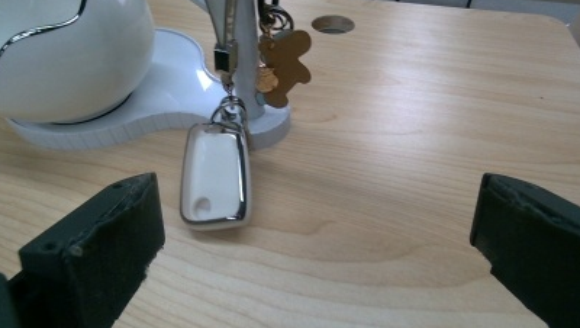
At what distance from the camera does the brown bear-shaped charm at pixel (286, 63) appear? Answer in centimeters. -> Roughly 20.5 centimeters
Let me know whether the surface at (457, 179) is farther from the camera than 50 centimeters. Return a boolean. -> False
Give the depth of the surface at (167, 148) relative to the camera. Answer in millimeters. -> Roughly 231 millimeters
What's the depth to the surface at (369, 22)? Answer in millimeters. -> Roughly 364 millimeters
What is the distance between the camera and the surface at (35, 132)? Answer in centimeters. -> Roughly 22.7 centimeters
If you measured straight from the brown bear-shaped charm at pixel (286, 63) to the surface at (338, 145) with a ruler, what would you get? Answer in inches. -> Roughly 2.7 inches
